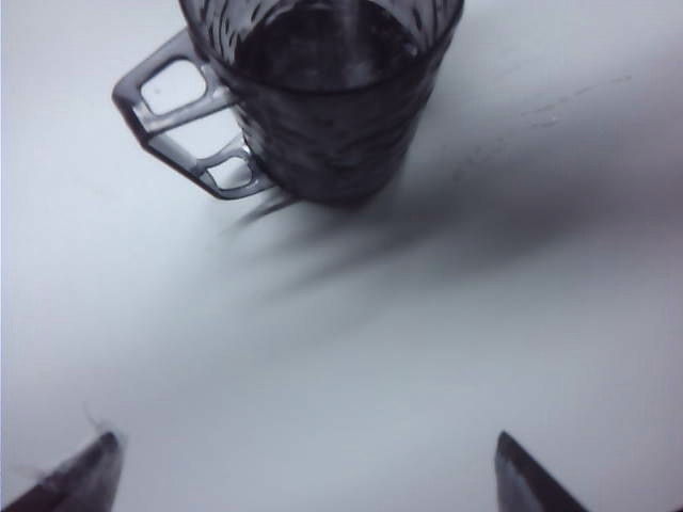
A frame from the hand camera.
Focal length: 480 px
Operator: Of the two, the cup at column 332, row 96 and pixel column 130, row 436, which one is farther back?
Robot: pixel column 130, row 436
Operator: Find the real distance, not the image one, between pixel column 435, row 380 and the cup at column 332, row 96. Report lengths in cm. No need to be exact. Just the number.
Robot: 13
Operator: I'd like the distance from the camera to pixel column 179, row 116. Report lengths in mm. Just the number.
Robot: 132
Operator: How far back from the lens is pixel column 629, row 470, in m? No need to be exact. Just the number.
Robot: 0.20
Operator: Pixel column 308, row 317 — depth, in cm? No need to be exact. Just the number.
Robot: 21
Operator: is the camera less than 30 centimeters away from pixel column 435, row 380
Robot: Yep
